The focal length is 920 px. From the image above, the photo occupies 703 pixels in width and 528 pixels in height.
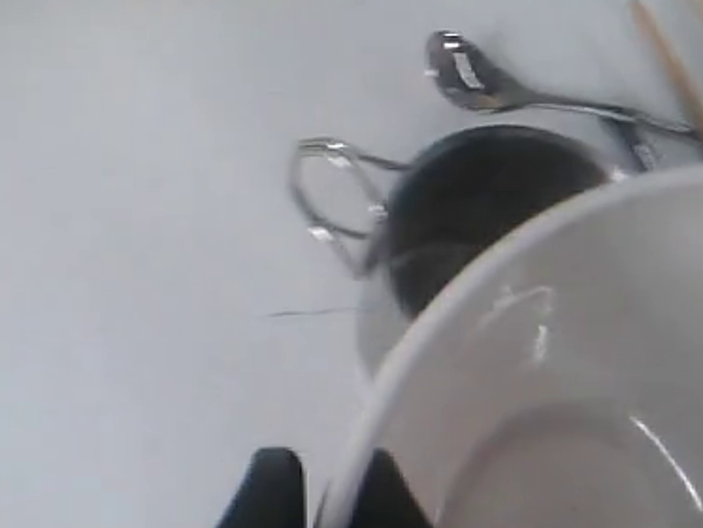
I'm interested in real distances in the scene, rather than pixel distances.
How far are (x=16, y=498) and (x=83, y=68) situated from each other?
152mm

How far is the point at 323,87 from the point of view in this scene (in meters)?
0.348

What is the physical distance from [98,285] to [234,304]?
0.148 ft

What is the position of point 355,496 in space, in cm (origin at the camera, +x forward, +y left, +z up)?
(10.0, 0.0, -2.5)

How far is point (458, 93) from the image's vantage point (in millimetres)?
357

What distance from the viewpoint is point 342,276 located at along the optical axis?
31.9 cm

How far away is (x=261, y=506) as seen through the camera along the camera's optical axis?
0.320 ft

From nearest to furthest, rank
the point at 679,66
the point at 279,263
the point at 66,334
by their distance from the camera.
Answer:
the point at 66,334 → the point at 279,263 → the point at 679,66

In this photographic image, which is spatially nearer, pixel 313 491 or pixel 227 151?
pixel 313 491

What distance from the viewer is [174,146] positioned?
1.073 ft

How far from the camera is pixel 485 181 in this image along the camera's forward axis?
28.6 cm

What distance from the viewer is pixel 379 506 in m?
0.098

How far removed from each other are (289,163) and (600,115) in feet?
0.408

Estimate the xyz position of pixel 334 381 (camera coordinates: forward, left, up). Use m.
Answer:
(0.304, 0.006, -0.039)

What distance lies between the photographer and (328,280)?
318mm

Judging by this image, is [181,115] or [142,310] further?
[181,115]

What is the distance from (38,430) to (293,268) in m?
0.097

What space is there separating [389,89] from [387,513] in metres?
0.272

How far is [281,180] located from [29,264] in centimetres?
9.1

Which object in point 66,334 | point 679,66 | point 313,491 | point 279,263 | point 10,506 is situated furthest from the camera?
point 679,66

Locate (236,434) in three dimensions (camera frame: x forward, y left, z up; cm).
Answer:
(29.1, 3.6, -5.4)

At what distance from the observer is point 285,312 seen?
12.21 inches

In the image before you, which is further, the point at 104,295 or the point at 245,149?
the point at 245,149
